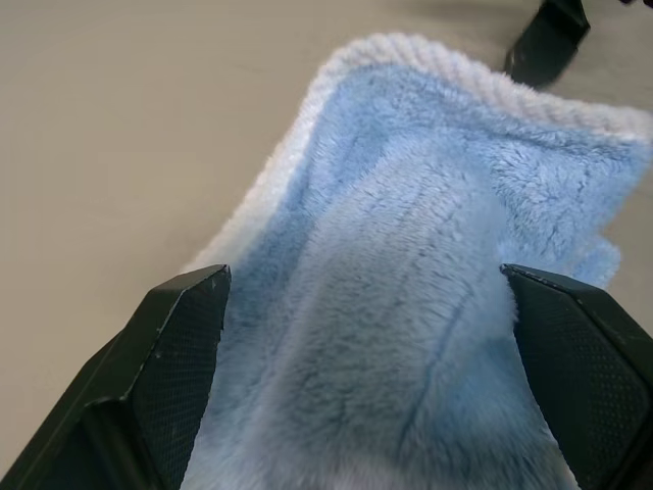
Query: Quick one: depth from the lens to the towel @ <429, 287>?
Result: The depth is 3.4 inches.
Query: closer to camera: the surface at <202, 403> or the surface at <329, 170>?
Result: The surface at <202, 403> is in front.
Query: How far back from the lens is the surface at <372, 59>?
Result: Depth: 3.9 inches.
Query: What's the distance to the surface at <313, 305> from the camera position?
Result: The surface at <313, 305> sits about 3.6 inches away.
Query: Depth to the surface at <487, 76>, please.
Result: 3.8 inches, roughly.
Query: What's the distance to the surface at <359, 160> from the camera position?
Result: I'd estimate 4.3 inches.
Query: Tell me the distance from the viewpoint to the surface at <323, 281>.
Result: Somewhere near 3.7 inches.
